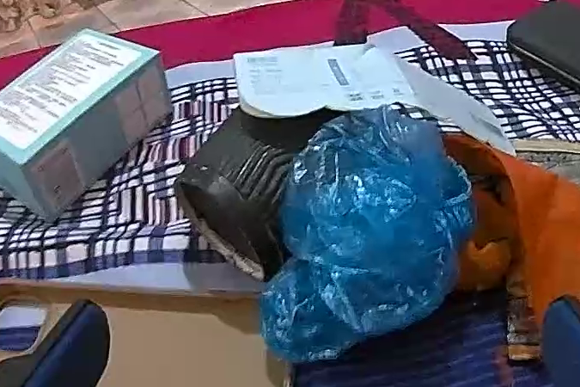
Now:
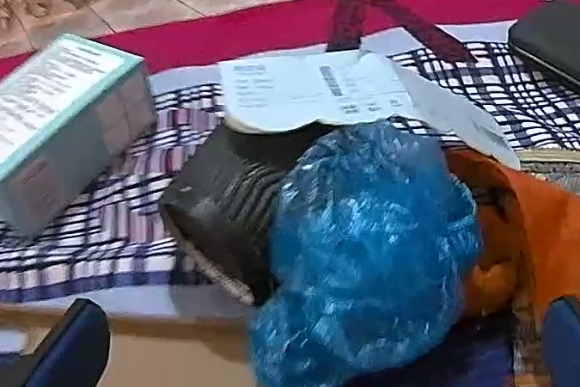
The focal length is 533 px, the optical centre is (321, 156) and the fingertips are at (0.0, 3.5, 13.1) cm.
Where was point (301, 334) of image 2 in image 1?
[308, 301]
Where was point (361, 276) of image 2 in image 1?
[364, 246]
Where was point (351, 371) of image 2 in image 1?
[354, 337]
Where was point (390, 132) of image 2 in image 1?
[392, 116]
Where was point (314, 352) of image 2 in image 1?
[321, 318]
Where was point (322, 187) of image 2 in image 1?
[329, 165]
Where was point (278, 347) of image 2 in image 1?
[287, 313]
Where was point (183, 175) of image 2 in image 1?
[197, 160]
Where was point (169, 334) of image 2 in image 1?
[184, 307]
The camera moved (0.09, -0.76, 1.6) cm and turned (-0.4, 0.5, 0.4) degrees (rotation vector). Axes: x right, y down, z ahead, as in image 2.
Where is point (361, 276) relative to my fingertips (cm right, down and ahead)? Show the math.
Match in image 1: (364, 246)
Lens distortion: small
Corrected for the turn = (364, 246) rotated by (0.4, -0.5, -0.4) degrees = (360, 242)
Shift in y = 242 - 276 = -34 px
Pixels from centre = 242 - 156 = 86 px
Depth = (focal length · move down - pixels from centre · move ahead) / shift = (533 · (-0.76) - 86 · 1.6) / (-34) = (-405.08 - 137.6) / (-34) = -542.68 / (-34) = 16.0 cm
Right of the camera = (x - centre x) · depth / focal length = (361 - 321) · 16.0 / 533 = 1.2 cm
Down from the camera = (y - centre y) · depth / focal length = (276 - 156) · 16.0 / 533 = 3.6 cm
Offset = (right, down, depth) - fingertips = (1.2, 3.6, 16.0) - (0.0, 3.5, 13.1) = (1.2, 0.1, 2.9) cm
Between the fingers? no
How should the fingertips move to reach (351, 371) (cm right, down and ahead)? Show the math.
Match in image 1: (354, 337)
Lens distortion: too large to triangulate
Estimated depth ≈ 15.5 cm
Right of the camera ≈ 0.9 cm
Down from the camera ≈ 6.6 cm
Offset = (right, down, depth) - fingertips = (0.9, 6.6, 15.5) - (0.0, 3.5, 13.1) = (0.9, 3.1, 2.4) cm
Between the fingers? no
